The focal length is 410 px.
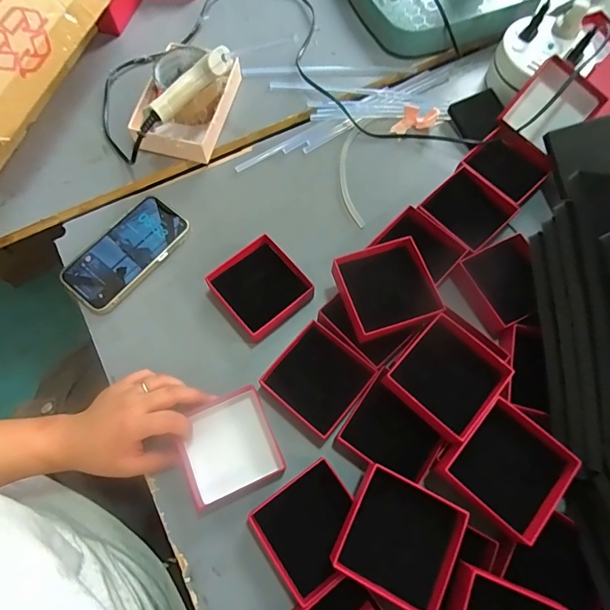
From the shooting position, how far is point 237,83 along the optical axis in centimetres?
56.2

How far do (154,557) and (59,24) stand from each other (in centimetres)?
62.4

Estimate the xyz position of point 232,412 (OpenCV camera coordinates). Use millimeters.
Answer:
(-77, 114, 434)

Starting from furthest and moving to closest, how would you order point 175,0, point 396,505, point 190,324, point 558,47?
point 175,0
point 558,47
point 190,324
point 396,505

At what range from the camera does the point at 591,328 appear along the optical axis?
1.223 feet

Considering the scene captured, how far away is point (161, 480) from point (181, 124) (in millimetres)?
438

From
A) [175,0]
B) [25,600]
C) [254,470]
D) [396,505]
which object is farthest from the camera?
[175,0]

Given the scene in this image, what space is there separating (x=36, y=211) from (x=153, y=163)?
0.500 ft

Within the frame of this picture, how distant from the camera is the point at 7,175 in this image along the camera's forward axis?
0.52m

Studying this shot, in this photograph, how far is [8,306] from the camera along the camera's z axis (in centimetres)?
131.7

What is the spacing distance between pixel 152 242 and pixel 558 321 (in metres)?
0.44

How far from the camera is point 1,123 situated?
43.5 centimetres

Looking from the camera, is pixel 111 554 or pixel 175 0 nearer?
pixel 111 554

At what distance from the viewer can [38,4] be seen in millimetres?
460

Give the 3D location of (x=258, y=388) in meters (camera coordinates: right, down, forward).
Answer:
(-0.051, 0.090, 0.447)

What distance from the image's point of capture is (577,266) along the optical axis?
0.38 meters

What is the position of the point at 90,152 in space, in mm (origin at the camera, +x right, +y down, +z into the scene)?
(-279, -198, 533)

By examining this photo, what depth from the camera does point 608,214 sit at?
37.7cm

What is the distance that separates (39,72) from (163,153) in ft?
0.49

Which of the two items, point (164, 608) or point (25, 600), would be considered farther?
point (164, 608)

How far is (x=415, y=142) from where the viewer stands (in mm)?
559

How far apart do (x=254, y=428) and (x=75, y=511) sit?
0.23 metres

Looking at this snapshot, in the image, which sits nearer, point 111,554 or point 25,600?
point 25,600
